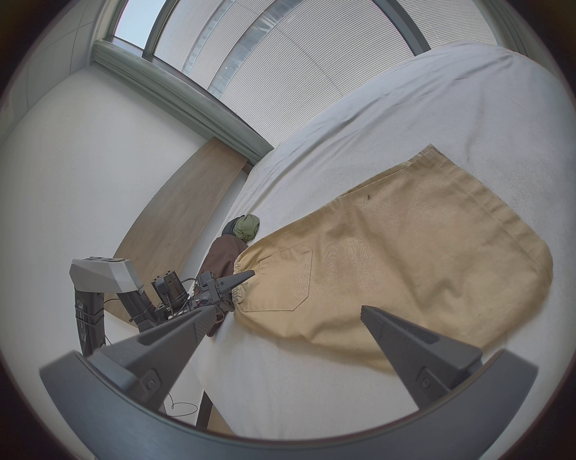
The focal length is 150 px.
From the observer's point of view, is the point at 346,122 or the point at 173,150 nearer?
the point at 346,122

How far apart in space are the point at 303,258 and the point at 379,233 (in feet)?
0.423

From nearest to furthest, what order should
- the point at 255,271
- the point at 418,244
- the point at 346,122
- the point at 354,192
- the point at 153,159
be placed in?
1. the point at 418,244
2. the point at 354,192
3. the point at 255,271
4. the point at 346,122
5. the point at 153,159

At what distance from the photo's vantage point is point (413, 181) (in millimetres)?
183

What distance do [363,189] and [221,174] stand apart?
3.933 feet

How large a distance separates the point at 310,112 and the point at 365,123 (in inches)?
33.94

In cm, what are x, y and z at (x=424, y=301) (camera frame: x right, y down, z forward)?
(13.8, 7.2, 11.7)

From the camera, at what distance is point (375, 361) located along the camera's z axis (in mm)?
114

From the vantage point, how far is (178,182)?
921 mm

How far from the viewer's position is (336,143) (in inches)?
17.07

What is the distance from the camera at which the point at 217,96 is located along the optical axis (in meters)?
0.989

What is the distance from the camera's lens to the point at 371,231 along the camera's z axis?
0.204 m

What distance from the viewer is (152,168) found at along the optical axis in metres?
0.851

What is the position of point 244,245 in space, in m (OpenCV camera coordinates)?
(-0.142, 0.049, 0.504)

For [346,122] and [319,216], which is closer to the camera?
[319,216]

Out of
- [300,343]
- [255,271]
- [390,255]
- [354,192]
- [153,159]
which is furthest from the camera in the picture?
[153,159]

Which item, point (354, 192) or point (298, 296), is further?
point (354, 192)

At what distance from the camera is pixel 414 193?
0.587 ft

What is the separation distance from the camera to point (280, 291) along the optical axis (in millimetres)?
245

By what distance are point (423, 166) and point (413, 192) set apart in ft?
0.163

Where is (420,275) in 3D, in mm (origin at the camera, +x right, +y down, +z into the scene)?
(144, 49, 133)

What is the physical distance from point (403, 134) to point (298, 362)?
45.3 cm

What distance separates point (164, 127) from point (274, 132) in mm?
981
